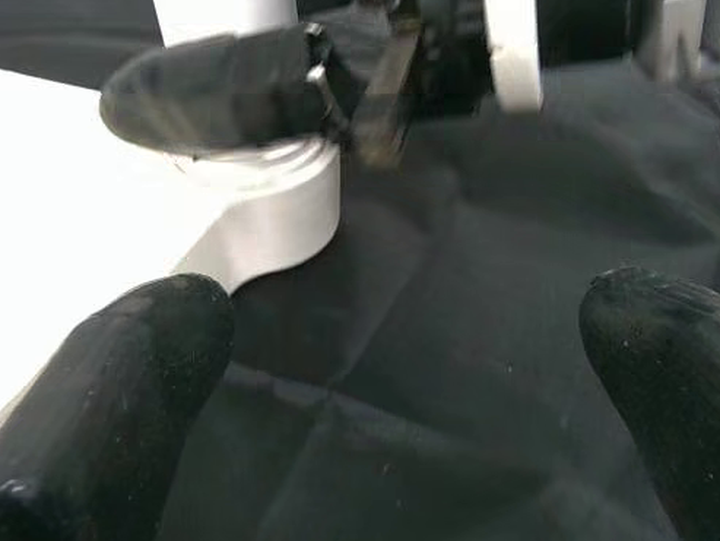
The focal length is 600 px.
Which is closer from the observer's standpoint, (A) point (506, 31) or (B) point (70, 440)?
(B) point (70, 440)

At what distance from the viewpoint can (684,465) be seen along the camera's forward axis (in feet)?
0.239

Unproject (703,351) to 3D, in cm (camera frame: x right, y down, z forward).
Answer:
(4.1, 1.0, 7.1)

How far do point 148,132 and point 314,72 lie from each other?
0.046 meters

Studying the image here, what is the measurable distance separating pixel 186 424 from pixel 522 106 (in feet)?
0.300

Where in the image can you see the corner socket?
(269, 193)

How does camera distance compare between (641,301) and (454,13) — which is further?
(454,13)

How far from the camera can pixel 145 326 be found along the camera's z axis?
0.243 feet

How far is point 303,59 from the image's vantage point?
124 mm

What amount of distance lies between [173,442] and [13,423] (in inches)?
0.77

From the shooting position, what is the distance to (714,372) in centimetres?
6.8

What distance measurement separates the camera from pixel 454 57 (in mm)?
130

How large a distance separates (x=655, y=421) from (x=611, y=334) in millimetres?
15

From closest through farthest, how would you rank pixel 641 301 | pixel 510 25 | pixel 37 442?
pixel 37 442 < pixel 641 301 < pixel 510 25

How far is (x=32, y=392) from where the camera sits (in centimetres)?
6.4

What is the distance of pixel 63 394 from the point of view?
6.1cm

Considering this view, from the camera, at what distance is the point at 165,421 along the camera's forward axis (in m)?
0.071

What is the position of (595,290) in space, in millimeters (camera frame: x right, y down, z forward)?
(37, 3, 95)
